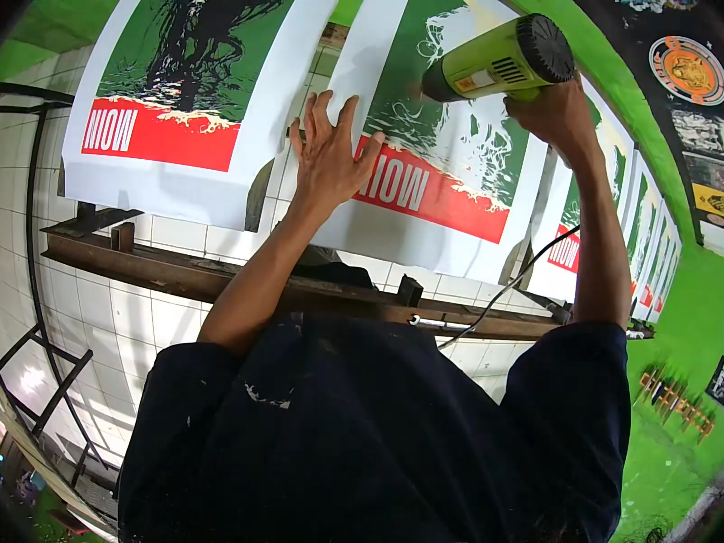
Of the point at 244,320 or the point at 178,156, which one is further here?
the point at 178,156

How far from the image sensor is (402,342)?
294mm

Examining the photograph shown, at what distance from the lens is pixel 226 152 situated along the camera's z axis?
1.107 ft

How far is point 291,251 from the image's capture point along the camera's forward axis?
316mm

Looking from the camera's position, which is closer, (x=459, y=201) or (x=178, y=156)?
(x=178, y=156)

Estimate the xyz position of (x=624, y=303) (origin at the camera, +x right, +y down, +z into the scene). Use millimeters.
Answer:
(280, 36, 196)

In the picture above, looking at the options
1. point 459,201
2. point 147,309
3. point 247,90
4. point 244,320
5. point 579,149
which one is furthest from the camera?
point 147,309

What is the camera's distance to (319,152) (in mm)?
312

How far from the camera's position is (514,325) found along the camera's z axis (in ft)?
1.783

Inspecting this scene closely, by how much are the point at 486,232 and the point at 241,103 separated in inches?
18.58

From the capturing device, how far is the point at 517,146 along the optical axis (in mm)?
441

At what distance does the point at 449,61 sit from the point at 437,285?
1291mm

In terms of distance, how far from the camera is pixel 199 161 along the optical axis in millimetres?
332

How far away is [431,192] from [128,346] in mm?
1707

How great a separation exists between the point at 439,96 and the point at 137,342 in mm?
1723

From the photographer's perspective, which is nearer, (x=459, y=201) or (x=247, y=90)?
(x=247, y=90)

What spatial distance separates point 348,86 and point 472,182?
26.3 centimetres

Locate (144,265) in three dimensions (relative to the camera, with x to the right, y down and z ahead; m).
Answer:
(-0.337, -0.008, 0.335)

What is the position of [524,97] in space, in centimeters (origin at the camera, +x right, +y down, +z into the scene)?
(17.0, -18.3, 21.3)

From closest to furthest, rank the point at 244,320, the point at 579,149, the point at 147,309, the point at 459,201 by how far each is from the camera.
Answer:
the point at 579,149
the point at 244,320
the point at 459,201
the point at 147,309

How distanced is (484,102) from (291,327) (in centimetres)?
48.4

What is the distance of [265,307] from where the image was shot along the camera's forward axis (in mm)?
300

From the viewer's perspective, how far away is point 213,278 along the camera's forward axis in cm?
36.8
